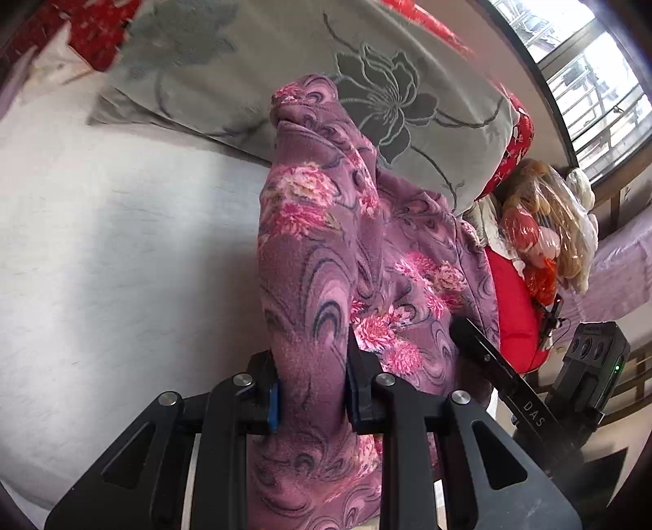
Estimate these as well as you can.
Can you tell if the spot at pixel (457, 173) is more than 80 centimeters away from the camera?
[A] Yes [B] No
B
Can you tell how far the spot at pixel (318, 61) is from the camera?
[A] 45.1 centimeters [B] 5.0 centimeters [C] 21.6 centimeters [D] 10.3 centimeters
C
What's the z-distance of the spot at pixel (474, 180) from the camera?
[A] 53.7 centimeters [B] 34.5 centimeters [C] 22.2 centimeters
B
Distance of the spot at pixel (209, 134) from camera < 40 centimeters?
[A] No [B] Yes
B
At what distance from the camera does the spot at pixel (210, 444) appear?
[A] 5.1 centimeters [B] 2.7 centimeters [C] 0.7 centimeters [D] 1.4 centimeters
A
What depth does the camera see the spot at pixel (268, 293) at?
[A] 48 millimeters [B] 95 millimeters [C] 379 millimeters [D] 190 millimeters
B
